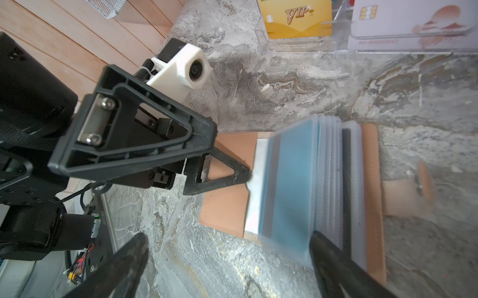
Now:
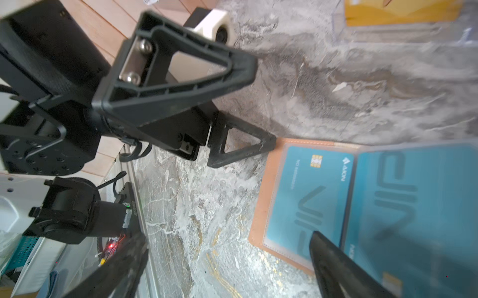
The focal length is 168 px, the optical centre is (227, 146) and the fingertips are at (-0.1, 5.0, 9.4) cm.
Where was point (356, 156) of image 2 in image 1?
[269, 140]
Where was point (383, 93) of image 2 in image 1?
[291, 90]
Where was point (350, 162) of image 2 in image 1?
[266, 145]
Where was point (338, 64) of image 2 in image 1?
[265, 70]
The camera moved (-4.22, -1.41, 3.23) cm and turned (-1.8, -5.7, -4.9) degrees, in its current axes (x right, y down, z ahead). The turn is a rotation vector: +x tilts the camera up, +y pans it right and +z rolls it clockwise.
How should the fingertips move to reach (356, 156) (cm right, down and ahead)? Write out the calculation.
In image 1: (269, 140)
Lens distortion: small
With the camera's turn undone = (269, 140) rotated by (1.8, 5.7, 4.9) degrees = (288, 139)
Parallax in x = 288 − 356 = -68 px
Pixels from centre = 288 − 227 = 61 px
Depth = (focal length × move right − pixels from centre × move ahead) ÷ parallax = (168 × (-4.22) − 61 × 3.23) ÷ (-68) = (-708.96 − 197.03) ÷ (-68) = -905.99 ÷ (-68) = 13.3 cm
Right of the camera = (x − centre x) × depth ÷ focal length = (356 − 227) × 13.3 ÷ 168 = 10.2 cm
Down from the camera = (y − centre y) × depth ÷ focal length = (156 − 146) × 13.3 ÷ 168 = 0.8 cm
From the fingertips = (right, down, depth) − fingertips = (10.2, 0.8, 13.3) − (-0.1, 5.0, 9.4) = (10.3, -4.2, 3.9) cm
Between the fingers? no
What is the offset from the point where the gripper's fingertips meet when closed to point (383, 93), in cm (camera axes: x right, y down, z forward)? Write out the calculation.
In image 1: (291, 90)
Lens distortion: small
With the camera's turn undone = (291, 90) rotated by (1.8, 5.7, 4.9) degrees = (317, 88)
Parallax in x = 317 − 383 = -66 px
Pixels from centre = 317 − 227 = 90 px
Depth = (focal length × move right − pixels from centre × move ahead) ÷ parallax = (168 × (-4.22) − 90 × 3.23) ÷ (-66) = (-708.96 − 290.7) ÷ (-66) = -999.66 ÷ (-66) = 15.1 cm
Right of the camera ≈ 14.1 cm
Down from the camera ≈ -4.5 cm
From the fingertips = (right, down, depth) − fingertips = (14.1, -4.5, 15.1) − (-0.1, 5.0, 9.4) = (14.2, -9.5, 5.7) cm
Between the fingers? no
